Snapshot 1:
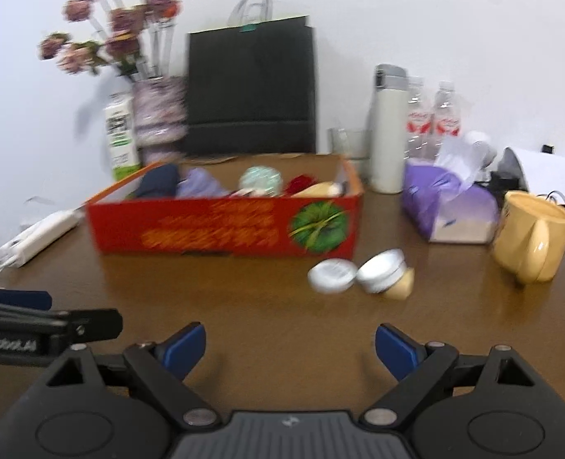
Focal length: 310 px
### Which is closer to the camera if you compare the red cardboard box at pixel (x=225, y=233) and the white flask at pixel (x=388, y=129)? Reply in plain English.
The red cardboard box, it seems.

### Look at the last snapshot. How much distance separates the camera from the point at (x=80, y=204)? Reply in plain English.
It's roughly 0.854 meters from the lens.

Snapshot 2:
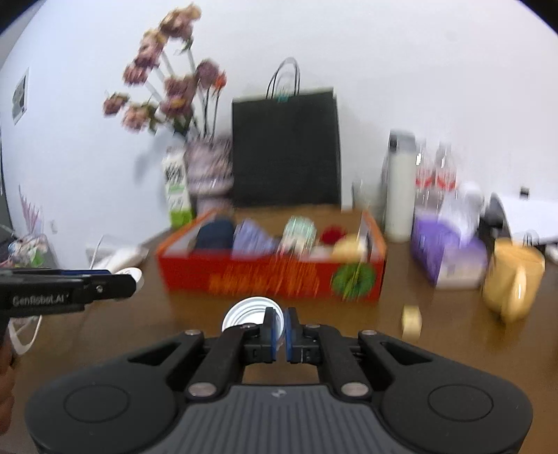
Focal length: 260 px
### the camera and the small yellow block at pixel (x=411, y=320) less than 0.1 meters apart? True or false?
False

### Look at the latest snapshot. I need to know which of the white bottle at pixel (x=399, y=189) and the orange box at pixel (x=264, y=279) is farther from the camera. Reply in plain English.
Looks like the white bottle.

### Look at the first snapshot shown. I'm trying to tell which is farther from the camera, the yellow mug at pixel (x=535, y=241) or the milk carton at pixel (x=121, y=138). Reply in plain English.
That's the milk carton.

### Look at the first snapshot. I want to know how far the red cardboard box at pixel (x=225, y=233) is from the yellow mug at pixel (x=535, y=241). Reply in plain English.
About 0.316 meters, straight-line.

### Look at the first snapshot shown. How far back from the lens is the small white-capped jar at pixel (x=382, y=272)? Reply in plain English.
0.251 meters, roughly.

